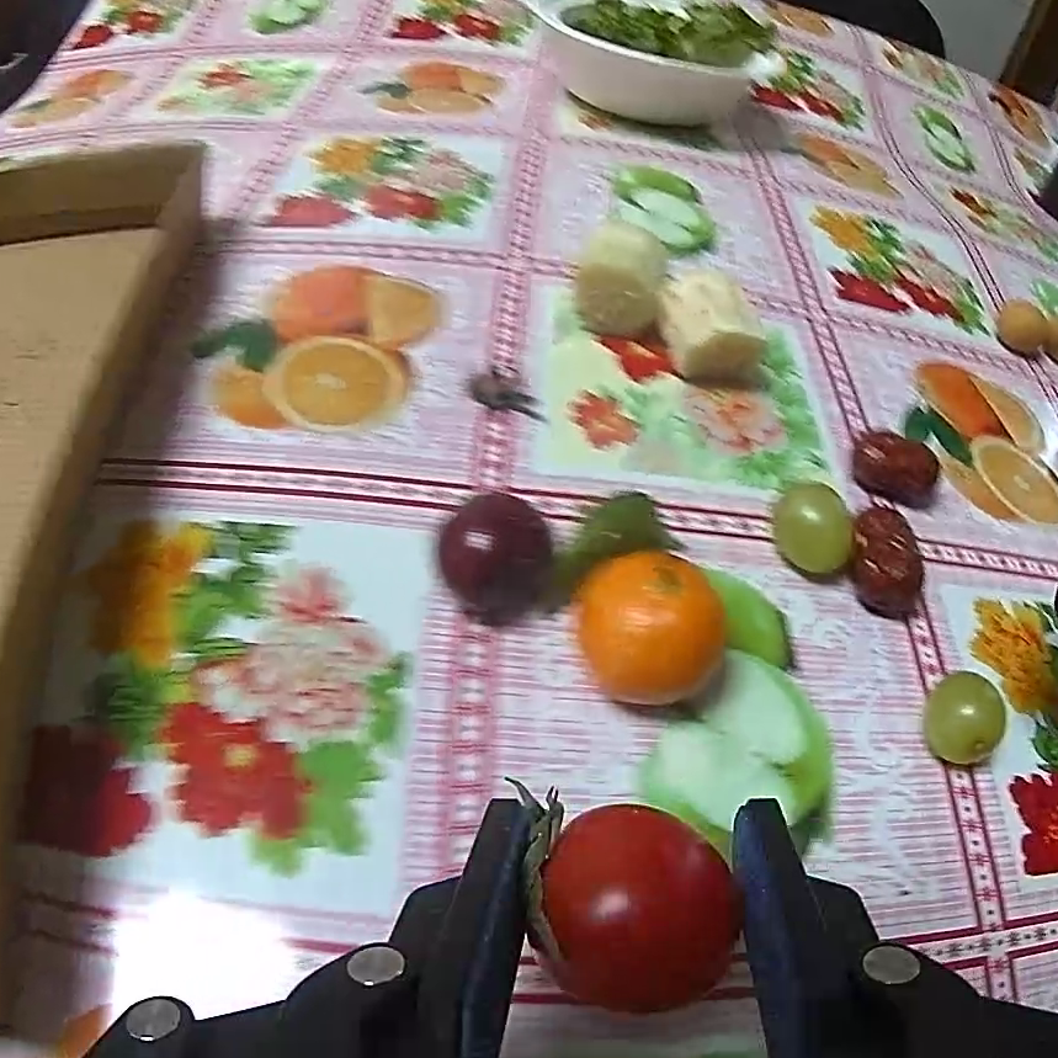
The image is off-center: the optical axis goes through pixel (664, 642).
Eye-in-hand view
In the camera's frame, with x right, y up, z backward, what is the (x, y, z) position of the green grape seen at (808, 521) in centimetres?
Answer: [4.7, 2.8, -19.9]
